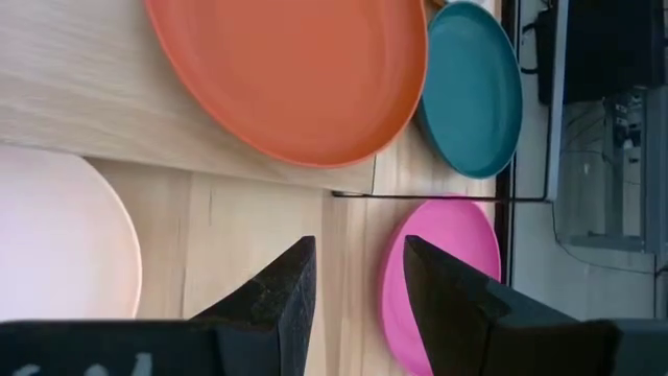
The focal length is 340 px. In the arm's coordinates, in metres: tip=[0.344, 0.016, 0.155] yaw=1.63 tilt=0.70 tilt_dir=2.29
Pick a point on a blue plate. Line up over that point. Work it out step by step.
Blue plate: at (470, 111)
Spot straight below the gripper: (222, 223)
Error right in the picture ~ 0.297 m
Error up in the picture ~ 0.129 m
Picture right, in the arm's axes = (cos(yaw), sin(yaw)) = (cos(1.63), sin(1.63)) = (-0.059, 0.998)
Picture up, in the arm's axes = (-sin(yaw), cos(yaw)) = (-0.998, -0.059)
Move = error right * picture right + error up * picture up = 0.297 * (-0.059, 0.998) + 0.129 * (-0.998, -0.059) = (-0.146, 0.289) m
Target = tip + move = (0.344, 0.016) + (-0.146, 0.289) = (0.198, 0.305) m
Length of the move = sqrt((-0.146)**2 + 0.289**2) = 0.324 m
Lined up already (within 0.02 m)? 0.324 >= 0.02, so no
